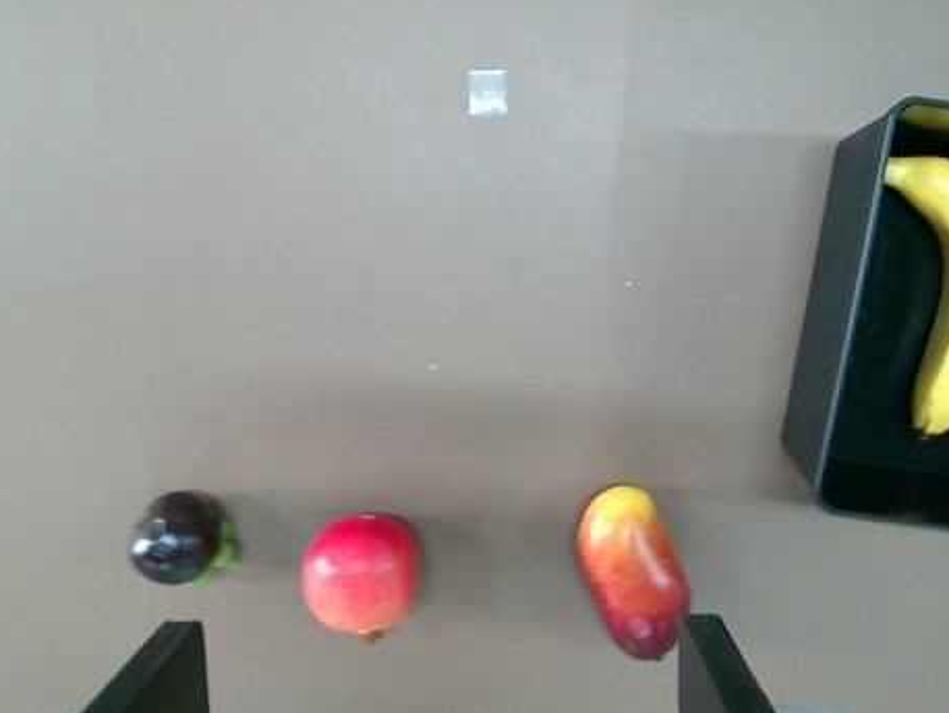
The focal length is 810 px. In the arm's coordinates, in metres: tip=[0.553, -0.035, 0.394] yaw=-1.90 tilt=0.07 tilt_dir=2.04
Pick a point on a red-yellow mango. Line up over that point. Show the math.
Red-yellow mango: pixel (633, 568)
Spot straight below the gripper: (510, 344)
Gap right in the picture ≈ 0.080 m
Gap up in the picture ≈ -0.142 m
Picture right, in the arm's axes = (cos(yaw), sin(yaw)) = (cos(-1.90), sin(-1.90)) = (-0.323, -0.946)
Picture up, in the arm's axes = (-sin(yaw), cos(yaw)) = (0.946, -0.323)
Move = gap right × picture right + gap up × picture up = 0.080 × (-0.323, -0.946) + (-0.142) × (0.946, -0.323) = (-0.160, -0.030) m
Target = tip + move = (0.553, -0.035) + (-0.160, -0.030) = (0.393, -0.065) m
Distance to move = √((-0.160)² + (-0.030)²) = 0.163 m
Lined up to begin with (within 0.02 m)? 0.163 ≥ 0.02, so no
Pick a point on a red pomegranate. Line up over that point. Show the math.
Red pomegranate: pixel (361, 575)
Spot straight below the gripper: (510, 344)
Gap right in the picture ≈ -0.097 m
Gap up in the picture ≈ -0.141 m
Picture right, in the arm's axes = (cos(yaw), sin(yaw)) = (cos(-1.90), sin(-1.90)) = (-0.323, -0.946)
Picture up, in the arm's axes = (-sin(yaw), cos(yaw)) = (0.946, -0.323)
Move = gap right × picture right + gap up × picture up = -0.097 × (-0.323, -0.946) + (-0.141) × (0.946, -0.323) = (-0.102, 0.137) m
Target = tip + move = (0.553, -0.035) + (-0.102, 0.137) = (0.451, 0.102) m
Distance to move = √((-0.102)² + 0.137²) = 0.171 m
Lined up to begin with (within 0.02 m)? 0.171 ≥ 0.02, so no
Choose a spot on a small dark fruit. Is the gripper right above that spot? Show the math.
Small dark fruit: pixel (183, 537)
Spot straight below the gripper: (510, 344)
Gap right in the picture ≈ -0.218 m
Gap up in the picture ≈ -0.121 m
Picture right, in the arm's axes = (cos(yaw), sin(yaw)) = (cos(-1.90), sin(-1.90)) = (-0.323, -0.946)
Picture up, in the arm's axes = (-sin(yaw), cos(yaw)) = (0.946, -0.323)
Move = gap right × picture right + gap up × picture up = -0.218 × (-0.323, -0.946) + (-0.121) × (0.946, -0.323) = (-0.044, 0.245) m
Target = tip + move = (0.553, -0.035) + (-0.044, 0.245) = (0.509, 0.210) m
Distance to move = √((-0.044)² + 0.245²) = 0.249 m
Lined up (within 0.02 m)? 0.249 ≥ 0.02, so no
